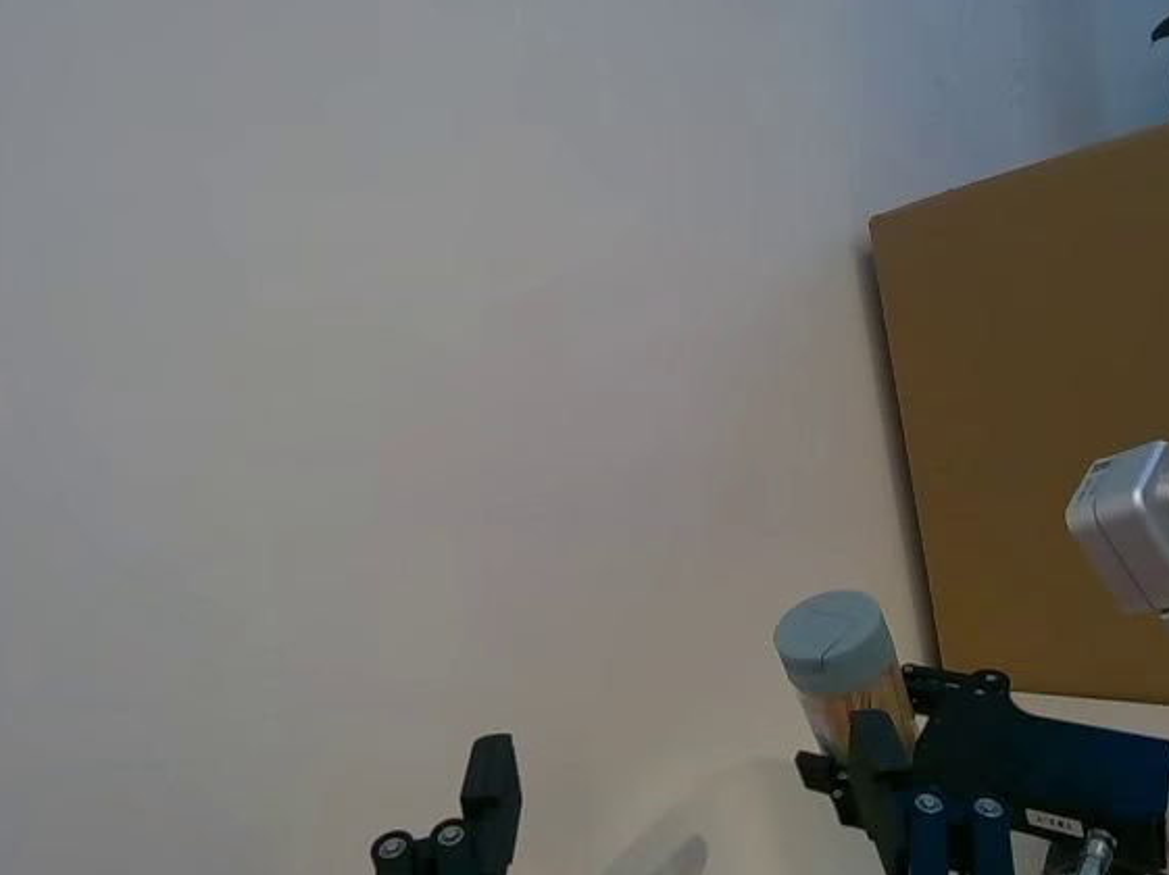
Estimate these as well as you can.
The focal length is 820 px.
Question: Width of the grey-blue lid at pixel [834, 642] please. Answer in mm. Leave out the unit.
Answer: 49

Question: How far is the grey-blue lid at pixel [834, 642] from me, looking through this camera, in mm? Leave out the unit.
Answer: 359

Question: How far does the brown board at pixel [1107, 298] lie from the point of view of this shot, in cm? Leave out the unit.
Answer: 74.3

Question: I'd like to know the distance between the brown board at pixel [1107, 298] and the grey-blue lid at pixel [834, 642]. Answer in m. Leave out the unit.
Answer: 0.562

